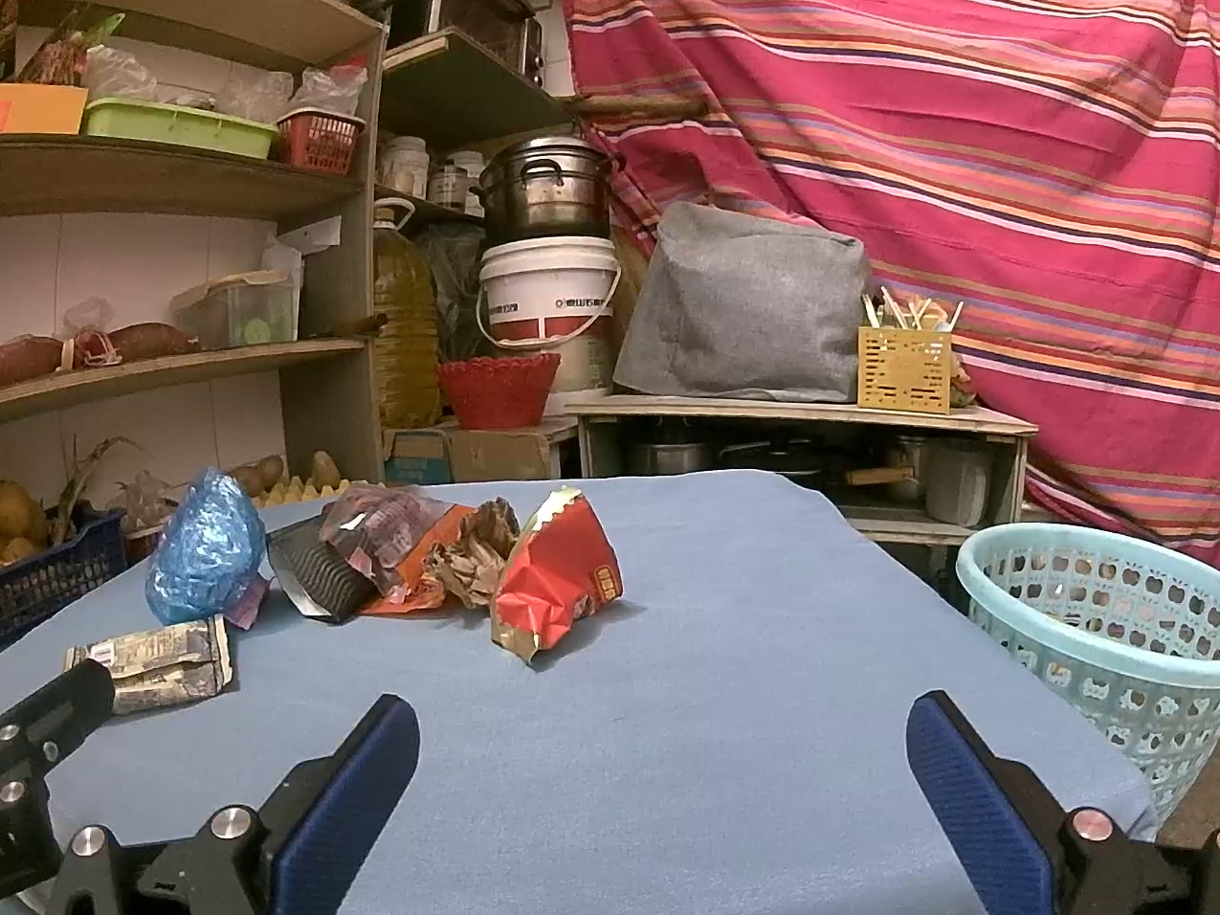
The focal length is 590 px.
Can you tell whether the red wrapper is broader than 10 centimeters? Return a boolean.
false
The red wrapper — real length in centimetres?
7.6
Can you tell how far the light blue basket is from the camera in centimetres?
41.0
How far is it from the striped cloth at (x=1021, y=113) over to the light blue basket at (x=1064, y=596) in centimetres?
118.6
